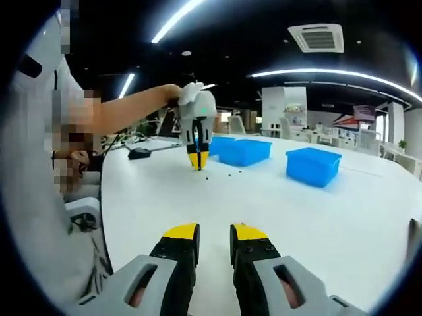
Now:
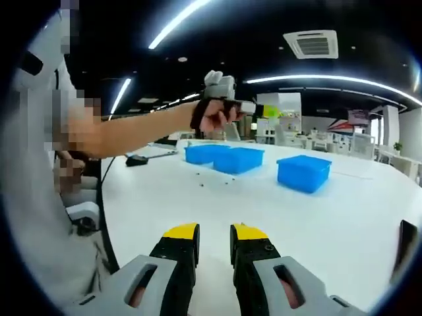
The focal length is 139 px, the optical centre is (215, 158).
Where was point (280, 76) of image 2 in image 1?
[286, 69]
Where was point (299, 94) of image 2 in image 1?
[304, 88]
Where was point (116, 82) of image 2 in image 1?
[119, 78]
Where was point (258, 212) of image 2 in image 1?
[266, 208]
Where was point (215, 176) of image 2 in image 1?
[221, 169]
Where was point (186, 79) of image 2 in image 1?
[191, 73]
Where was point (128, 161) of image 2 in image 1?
[130, 154]
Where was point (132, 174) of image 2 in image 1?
[135, 167]
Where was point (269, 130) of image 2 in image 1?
[274, 123]
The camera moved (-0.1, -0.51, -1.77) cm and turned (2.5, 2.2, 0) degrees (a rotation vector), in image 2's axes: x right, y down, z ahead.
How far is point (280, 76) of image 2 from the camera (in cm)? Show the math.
In image 1: (286, 69)
Lens distortion: too large to triangulate
Estimated depth ~ 303.2 cm
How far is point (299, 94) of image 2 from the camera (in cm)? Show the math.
In image 1: (304, 88)
Lens distortion: too large to triangulate
Estimated depth ~ 325.7 cm
